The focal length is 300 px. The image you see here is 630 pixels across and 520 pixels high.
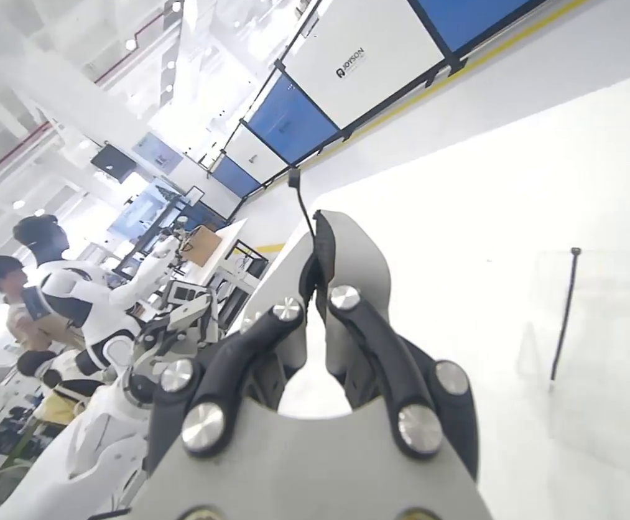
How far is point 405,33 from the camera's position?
1995 millimetres

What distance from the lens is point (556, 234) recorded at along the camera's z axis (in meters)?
0.243

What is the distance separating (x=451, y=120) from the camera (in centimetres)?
170.1

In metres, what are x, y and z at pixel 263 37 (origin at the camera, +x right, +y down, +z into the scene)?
(-1.003, -4.508, 5.247)

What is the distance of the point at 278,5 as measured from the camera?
494.5 cm

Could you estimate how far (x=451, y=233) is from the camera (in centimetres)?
33.8

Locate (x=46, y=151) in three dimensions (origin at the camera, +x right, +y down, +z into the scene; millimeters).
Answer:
(-4601, -1895, 4750)

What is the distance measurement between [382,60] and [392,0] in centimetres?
42.6

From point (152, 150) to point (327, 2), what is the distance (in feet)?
12.051

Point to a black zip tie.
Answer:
[299,203]

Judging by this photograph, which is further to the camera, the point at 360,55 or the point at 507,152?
the point at 360,55

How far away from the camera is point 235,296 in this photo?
8.386ft

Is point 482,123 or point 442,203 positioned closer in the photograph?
point 442,203

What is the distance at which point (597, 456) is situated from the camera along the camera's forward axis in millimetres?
164

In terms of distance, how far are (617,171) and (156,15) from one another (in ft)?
23.763

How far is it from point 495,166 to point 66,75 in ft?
18.823

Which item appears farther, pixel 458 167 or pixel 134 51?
pixel 134 51

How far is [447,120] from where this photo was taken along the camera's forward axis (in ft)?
5.738
